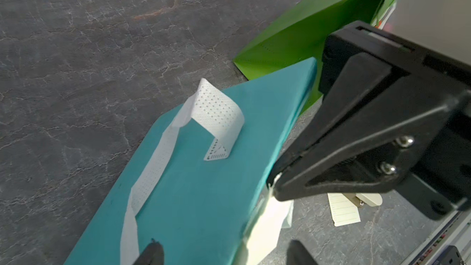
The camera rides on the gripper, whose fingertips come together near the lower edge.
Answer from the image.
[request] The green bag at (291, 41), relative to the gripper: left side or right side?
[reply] right
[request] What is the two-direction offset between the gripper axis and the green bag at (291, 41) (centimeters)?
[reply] 9.9 cm to the right / 3.1 cm up
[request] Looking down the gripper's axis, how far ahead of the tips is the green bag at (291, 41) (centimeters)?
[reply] about 28.1 cm
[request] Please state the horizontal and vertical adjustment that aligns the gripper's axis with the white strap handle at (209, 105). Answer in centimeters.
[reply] 0.7 cm to the left / 3.3 cm up
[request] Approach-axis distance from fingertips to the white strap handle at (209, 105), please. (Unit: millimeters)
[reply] about 65 mm
